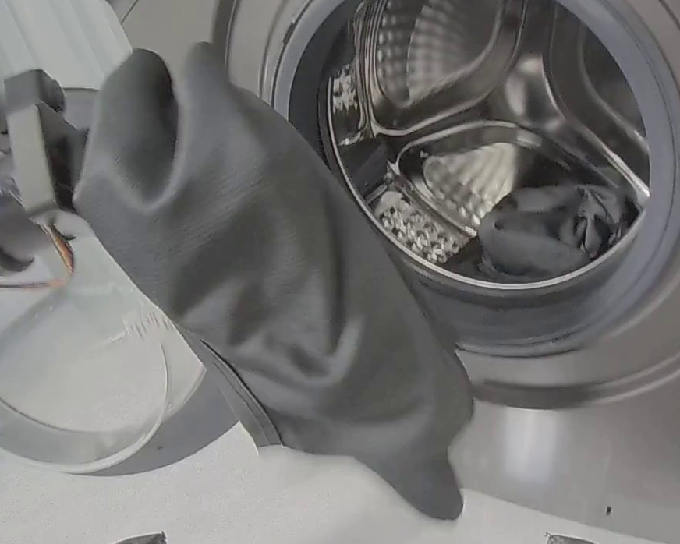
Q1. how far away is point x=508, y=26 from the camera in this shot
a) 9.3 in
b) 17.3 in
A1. b)

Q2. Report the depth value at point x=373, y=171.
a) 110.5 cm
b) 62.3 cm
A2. b)

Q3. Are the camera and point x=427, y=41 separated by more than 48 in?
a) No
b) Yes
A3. a)

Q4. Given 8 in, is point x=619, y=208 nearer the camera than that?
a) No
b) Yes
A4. a)

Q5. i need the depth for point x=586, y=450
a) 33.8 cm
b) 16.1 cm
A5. a)

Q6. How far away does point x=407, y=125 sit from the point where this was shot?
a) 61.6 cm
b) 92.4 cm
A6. a)

